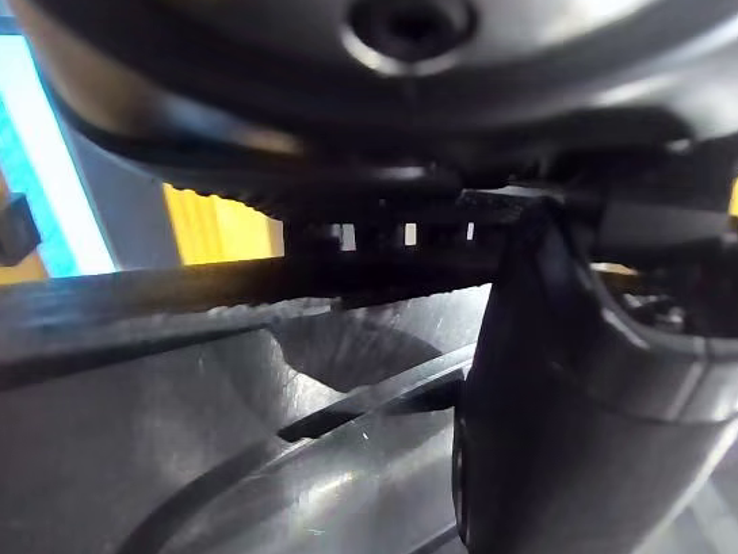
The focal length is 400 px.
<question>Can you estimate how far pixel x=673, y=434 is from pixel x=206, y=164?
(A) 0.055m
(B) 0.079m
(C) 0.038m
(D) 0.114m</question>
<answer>B</answer>
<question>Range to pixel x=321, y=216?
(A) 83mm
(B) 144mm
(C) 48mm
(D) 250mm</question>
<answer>A</answer>
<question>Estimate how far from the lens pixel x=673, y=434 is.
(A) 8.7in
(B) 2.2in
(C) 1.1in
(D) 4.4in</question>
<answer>B</answer>
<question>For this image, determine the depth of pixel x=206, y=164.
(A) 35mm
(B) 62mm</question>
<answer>B</answer>
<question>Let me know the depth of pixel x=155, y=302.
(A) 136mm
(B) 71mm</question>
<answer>B</answer>
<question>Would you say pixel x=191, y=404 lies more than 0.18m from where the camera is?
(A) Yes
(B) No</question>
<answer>B</answer>
